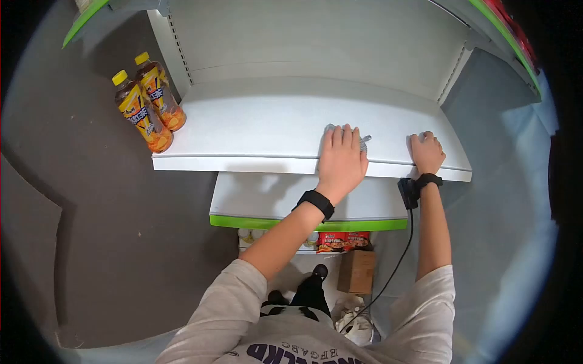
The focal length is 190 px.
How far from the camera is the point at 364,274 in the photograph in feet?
3.185

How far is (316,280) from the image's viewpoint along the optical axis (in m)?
1.216

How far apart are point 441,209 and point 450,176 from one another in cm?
31.2

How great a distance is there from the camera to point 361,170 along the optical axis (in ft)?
1.047

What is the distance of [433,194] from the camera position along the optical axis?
0.257m

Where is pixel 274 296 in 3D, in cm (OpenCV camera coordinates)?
(-3.6, 93.3, 126.1)

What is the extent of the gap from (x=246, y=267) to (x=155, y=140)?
1.067ft

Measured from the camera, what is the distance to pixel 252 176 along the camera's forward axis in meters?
0.807

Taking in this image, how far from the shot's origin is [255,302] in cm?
22.6

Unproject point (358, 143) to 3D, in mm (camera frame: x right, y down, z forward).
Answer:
(159, -69, 343)

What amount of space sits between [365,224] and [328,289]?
0.774 metres

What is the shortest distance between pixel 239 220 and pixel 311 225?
0.521 metres

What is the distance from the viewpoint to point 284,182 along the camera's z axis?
79.8 centimetres

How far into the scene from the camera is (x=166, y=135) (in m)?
0.361

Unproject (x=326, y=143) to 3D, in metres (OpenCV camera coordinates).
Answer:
(0.091, -0.066, 0.341)

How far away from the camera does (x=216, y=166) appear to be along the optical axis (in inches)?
14.91
